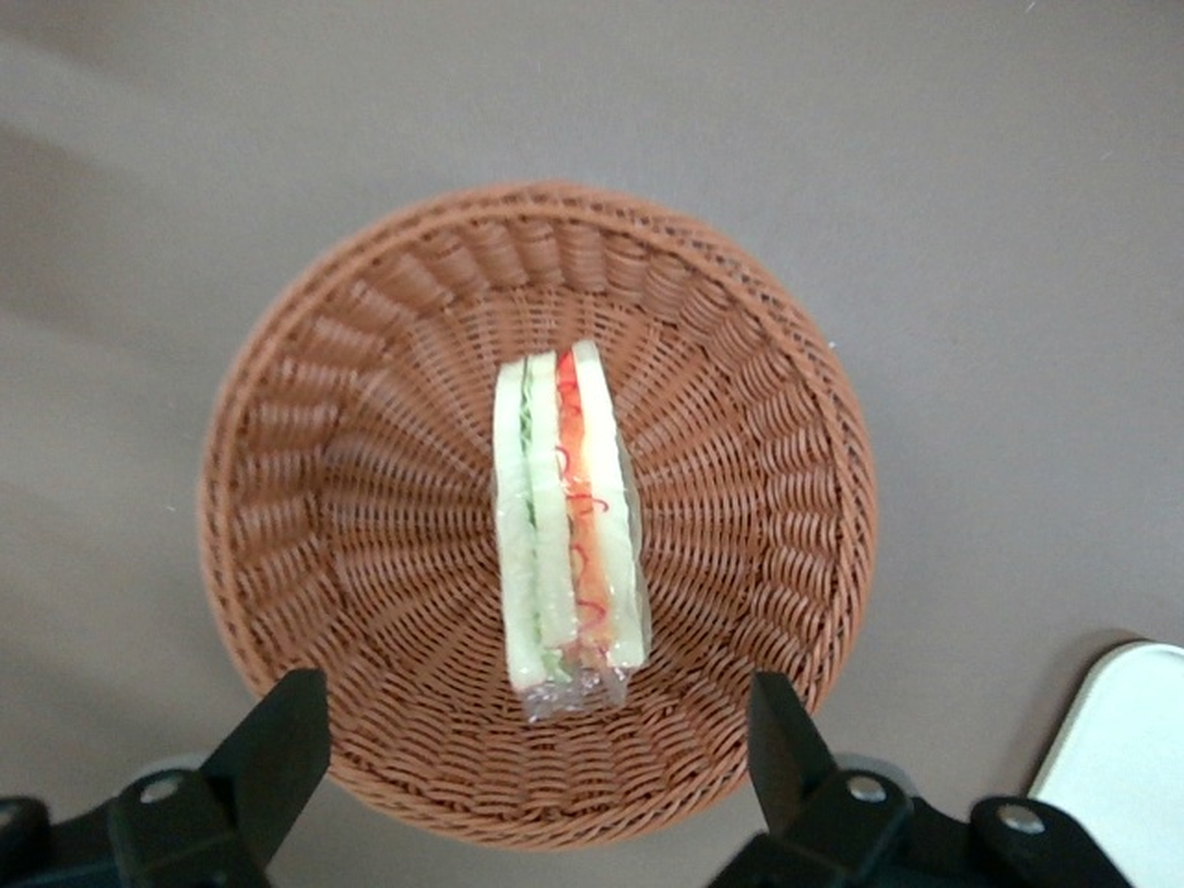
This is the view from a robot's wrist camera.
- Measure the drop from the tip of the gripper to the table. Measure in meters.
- 0.202 m.
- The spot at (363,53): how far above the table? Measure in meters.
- 0.000 m.
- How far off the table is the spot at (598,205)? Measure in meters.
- 0.054 m.
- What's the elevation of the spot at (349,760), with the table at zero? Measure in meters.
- 0.052 m.
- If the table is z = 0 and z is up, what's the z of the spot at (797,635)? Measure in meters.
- 0.046 m.
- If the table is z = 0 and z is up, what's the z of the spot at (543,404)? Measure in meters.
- 0.066 m.
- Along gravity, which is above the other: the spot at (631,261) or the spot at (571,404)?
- The spot at (571,404).
